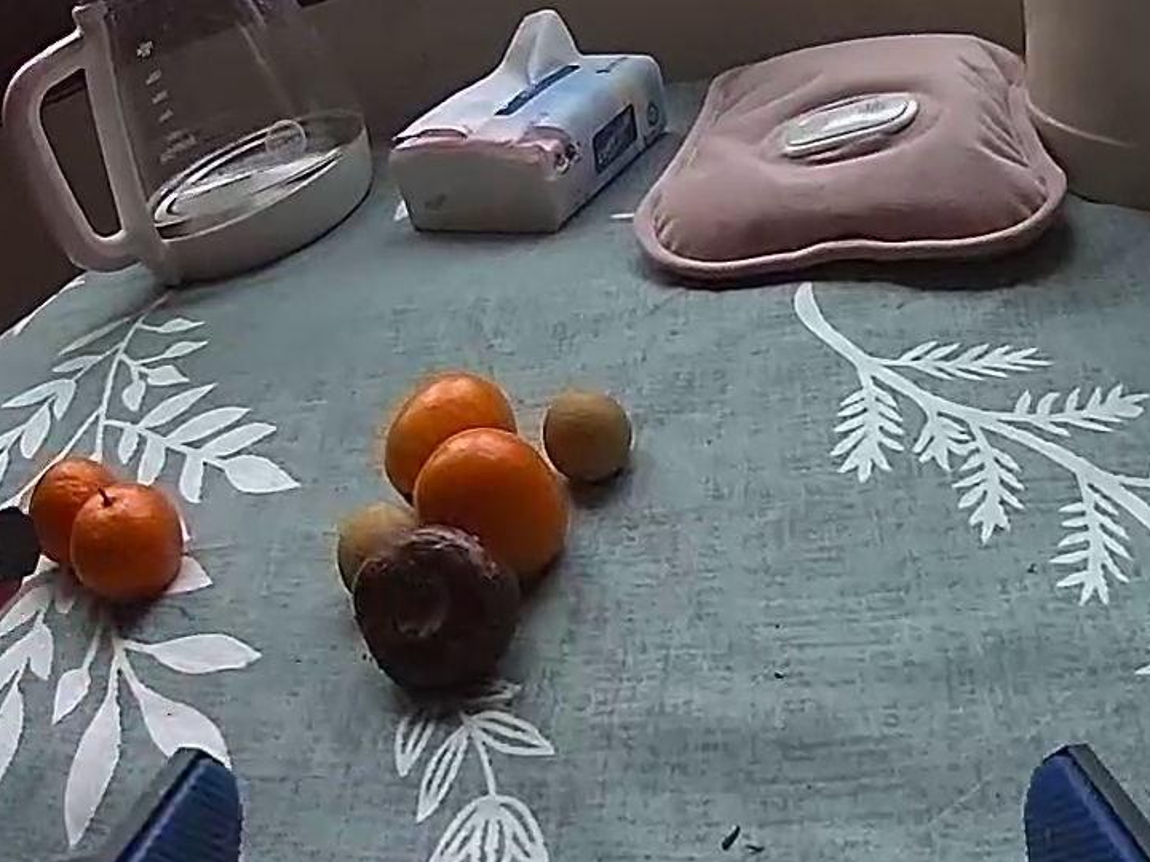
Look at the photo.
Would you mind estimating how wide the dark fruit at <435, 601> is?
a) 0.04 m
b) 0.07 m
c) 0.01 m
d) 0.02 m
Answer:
a)
